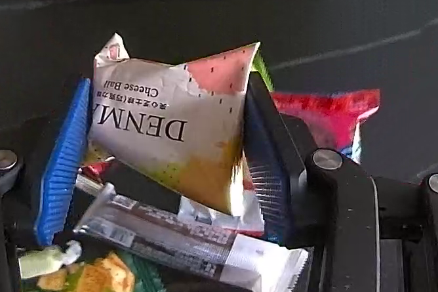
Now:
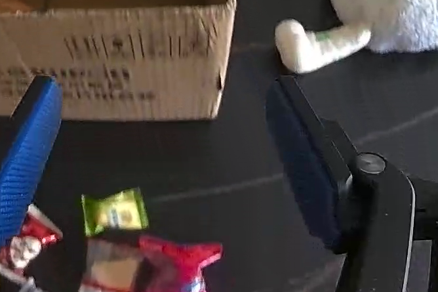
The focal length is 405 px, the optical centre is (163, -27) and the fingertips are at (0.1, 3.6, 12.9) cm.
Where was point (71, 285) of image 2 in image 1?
[169, 195]
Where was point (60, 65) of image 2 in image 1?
out of view
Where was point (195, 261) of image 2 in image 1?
[351, 113]
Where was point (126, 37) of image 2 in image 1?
out of view
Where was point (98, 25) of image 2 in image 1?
out of view
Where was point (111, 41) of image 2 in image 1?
out of view
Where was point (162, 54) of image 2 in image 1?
out of view
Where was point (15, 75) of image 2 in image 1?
out of view
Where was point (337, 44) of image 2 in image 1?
out of view
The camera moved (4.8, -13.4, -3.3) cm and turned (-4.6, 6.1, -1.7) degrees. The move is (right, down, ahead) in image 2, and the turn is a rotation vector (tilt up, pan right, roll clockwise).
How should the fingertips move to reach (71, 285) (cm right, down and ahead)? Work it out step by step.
Same point in image 1: (169, 195)
Lens distortion: too large to triangulate
Estimated depth ~ 22.8 cm
Right of the camera ~ -6.8 cm
Down from the camera ~ 23.1 cm
Offset = (right, down, depth) - fingertips = (-6.8, 23.1, 22.8) - (0.1, 3.6, 12.9) = (-6.9, 19.5, 9.9) cm
If I closed now, would that point be between the fingertips? no
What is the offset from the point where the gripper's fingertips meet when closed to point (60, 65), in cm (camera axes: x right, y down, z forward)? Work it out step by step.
Same point in image 1: out of view, so can't triangulate
Estimated depth ~ 23.6 cm
Right of the camera ~ -6.3 cm
Down from the camera ~ 5.6 cm
Offset = (right, down, depth) - fingertips = (-6.3, 5.6, 23.6) - (0.1, 3.6, 12.9) = (-6.4, 2.0, 10.7) cm
If I closed now, would that point be between the fingertips? no
